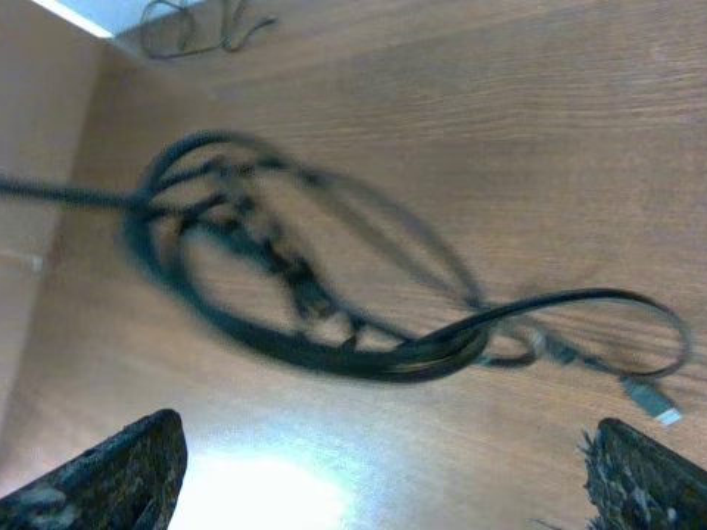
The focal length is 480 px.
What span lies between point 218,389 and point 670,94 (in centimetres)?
48.3

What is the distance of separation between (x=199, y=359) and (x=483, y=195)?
0.364m

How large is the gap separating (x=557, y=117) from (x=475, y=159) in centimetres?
7.0

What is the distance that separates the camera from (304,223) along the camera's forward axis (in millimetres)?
490

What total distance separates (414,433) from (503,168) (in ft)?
0.714

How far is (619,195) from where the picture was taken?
0.308 m

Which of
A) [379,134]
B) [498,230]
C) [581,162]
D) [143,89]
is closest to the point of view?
[581,162]

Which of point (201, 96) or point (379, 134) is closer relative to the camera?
point (379, 134)

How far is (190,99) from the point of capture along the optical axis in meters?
0.679

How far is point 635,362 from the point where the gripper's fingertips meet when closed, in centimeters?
25.4

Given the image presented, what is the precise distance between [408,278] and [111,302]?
48.7cm

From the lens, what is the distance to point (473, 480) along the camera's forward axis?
332 mm

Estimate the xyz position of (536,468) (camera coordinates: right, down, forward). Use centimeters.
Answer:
(12.2, 13.5, 30.7)

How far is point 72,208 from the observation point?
841mm

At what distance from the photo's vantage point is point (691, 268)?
0.899 ft

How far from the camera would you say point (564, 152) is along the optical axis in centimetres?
33.7

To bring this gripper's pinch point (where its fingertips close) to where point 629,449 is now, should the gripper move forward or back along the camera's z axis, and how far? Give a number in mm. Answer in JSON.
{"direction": "back", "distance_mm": 18}

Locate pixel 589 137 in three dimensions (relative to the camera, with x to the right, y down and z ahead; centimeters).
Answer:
(16.9, -9.1, 32.8)

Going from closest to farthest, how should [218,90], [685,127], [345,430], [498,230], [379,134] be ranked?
[685,127], [498,230], [345,430], [379,134], [218,90]

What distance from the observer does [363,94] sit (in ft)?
1.560

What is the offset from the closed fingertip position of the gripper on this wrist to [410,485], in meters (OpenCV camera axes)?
(0.036, 0.134, 0.267)

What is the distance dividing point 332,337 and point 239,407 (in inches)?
5.37

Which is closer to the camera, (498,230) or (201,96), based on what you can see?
(498,230)

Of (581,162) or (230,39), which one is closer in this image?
(581,162)

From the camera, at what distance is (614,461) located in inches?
3.20

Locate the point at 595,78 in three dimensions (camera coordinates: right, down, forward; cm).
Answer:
(17.7, -13.6, 33.4)

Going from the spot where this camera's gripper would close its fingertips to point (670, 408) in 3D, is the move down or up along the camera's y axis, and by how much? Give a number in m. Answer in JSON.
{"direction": "down", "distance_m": 0.050}
